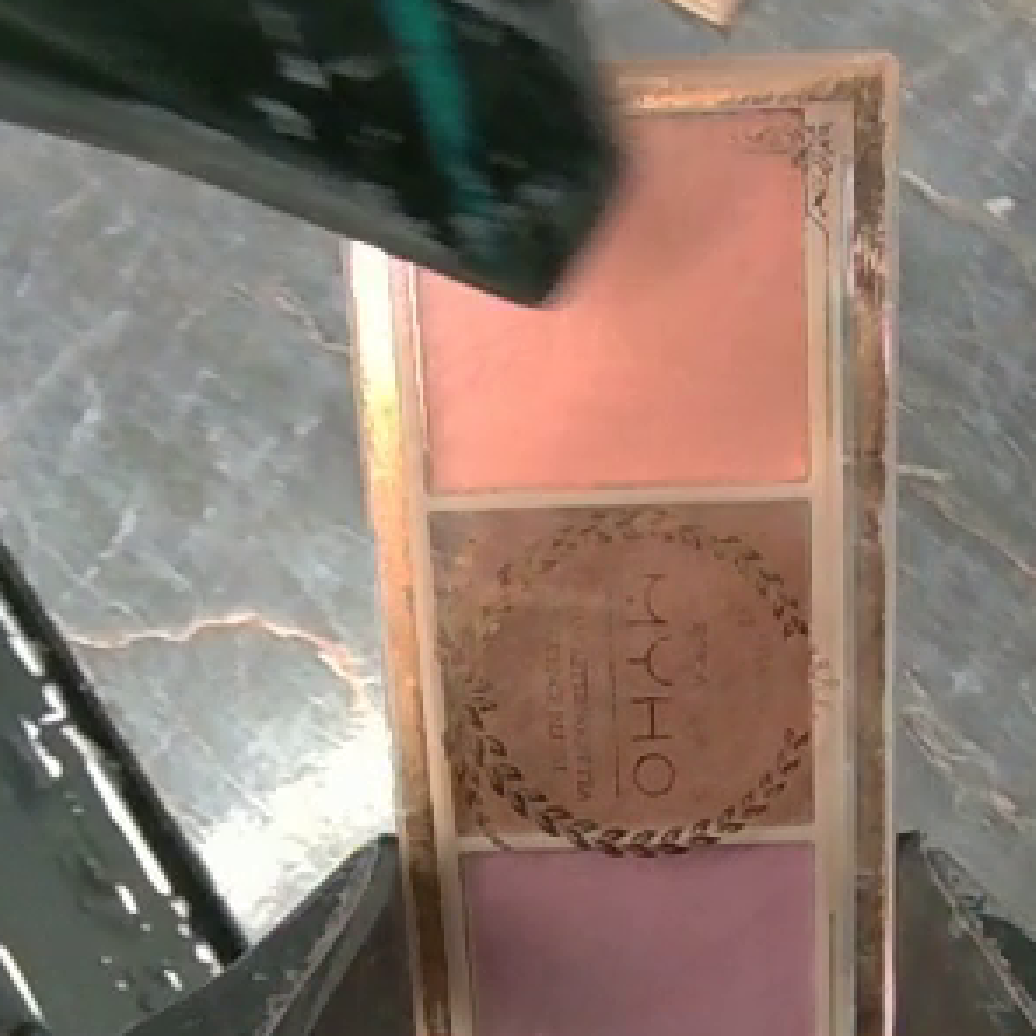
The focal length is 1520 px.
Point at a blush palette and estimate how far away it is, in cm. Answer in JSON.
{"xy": [624, 442], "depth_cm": 13.1}
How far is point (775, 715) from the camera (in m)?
0.14
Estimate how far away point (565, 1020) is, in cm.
14.4
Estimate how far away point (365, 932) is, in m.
0.12
